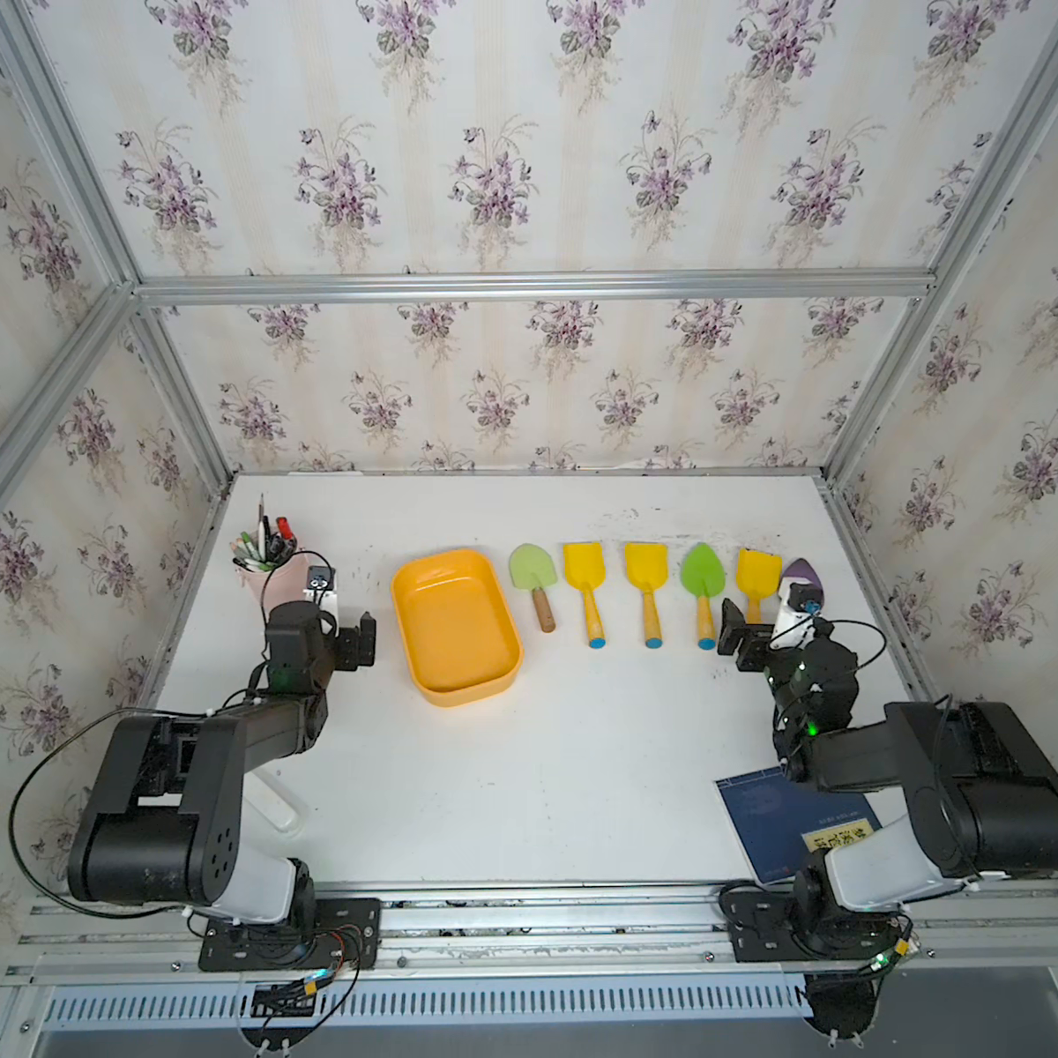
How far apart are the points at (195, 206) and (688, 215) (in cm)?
69.0
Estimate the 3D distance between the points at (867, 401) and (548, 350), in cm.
57.5
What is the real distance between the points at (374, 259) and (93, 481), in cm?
51.4
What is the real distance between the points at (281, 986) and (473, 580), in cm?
57.9
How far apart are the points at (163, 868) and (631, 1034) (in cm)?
56.0
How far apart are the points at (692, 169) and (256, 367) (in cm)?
73.8
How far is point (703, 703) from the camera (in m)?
0.96
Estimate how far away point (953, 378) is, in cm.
97.6
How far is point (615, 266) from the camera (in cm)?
98.0
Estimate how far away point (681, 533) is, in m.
1.14
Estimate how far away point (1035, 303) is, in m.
0.84
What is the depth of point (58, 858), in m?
0.82
